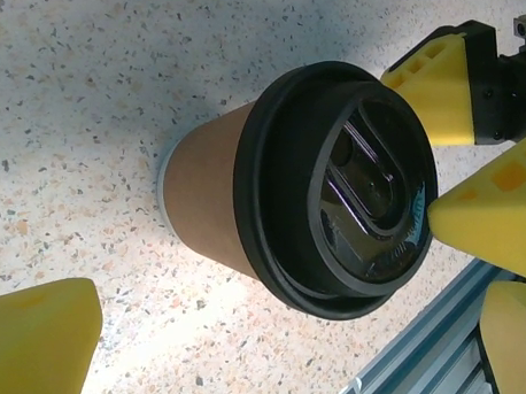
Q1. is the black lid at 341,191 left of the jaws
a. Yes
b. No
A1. b.

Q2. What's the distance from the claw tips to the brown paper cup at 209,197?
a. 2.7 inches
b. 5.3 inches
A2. a.

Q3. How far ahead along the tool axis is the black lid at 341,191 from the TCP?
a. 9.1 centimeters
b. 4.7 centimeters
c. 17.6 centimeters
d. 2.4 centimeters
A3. b.

